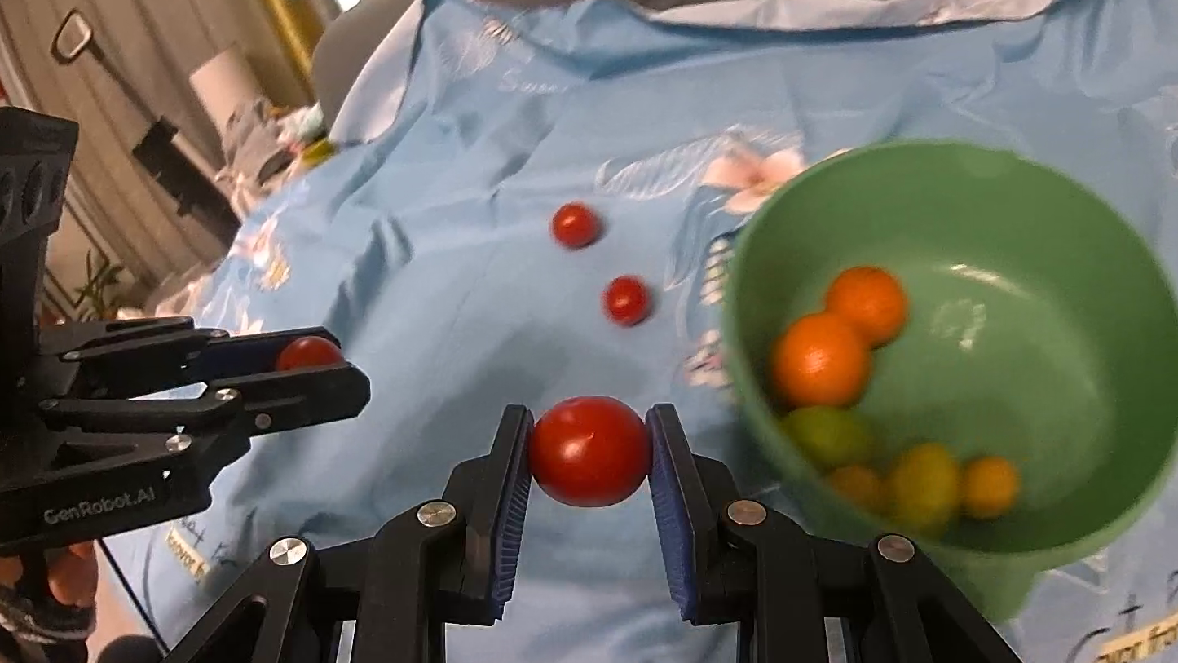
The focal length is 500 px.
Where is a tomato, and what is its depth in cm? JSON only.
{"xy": [589, 449], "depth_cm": 10.2}
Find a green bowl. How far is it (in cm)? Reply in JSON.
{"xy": [1015, 346], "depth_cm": 18.1}
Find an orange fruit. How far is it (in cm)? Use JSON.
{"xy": [820, 361], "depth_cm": 18.9}
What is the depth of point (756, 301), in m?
0.20
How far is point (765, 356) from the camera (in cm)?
20.5
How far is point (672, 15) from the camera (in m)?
0.51
